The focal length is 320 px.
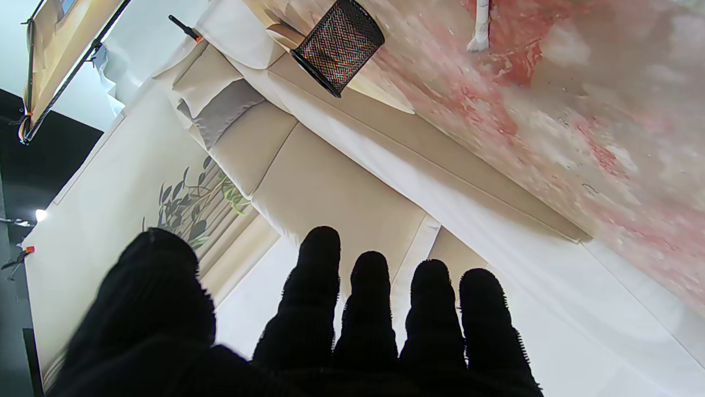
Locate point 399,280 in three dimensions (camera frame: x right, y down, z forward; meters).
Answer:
(0.079, 0.139, 0.538)

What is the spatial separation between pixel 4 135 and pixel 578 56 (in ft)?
14.55

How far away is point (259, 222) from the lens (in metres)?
0.69

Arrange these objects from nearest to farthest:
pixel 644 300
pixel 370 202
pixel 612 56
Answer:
1. pixel 612 56
2. pixel 644 300
3. pixel 370 202

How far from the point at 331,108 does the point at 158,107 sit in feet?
2.13

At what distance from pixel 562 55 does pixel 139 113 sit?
115.2 centimetres

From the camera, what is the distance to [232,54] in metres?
0.91

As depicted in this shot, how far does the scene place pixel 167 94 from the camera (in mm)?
976

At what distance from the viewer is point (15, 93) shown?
3.03 metres

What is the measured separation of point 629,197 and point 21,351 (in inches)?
120.44

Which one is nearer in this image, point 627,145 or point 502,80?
point 627,145

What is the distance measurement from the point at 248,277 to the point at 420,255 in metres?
0.36

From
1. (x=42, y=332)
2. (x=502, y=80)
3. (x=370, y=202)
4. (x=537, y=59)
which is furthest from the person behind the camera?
(x=42, y=332)

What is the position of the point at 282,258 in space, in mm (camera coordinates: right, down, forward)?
(-143, 122, 649)

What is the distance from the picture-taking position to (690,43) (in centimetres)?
13.8

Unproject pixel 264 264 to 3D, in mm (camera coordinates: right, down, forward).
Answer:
(-183, 137, 658)

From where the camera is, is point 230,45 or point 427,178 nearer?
point 427,178

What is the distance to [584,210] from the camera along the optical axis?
39.7 cm

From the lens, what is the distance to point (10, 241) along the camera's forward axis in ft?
7.81

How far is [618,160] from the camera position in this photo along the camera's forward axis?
0.844ft

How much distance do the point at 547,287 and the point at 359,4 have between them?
46.3 centimetres

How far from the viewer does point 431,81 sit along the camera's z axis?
1.382 feet

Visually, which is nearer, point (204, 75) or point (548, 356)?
point (548, 356)
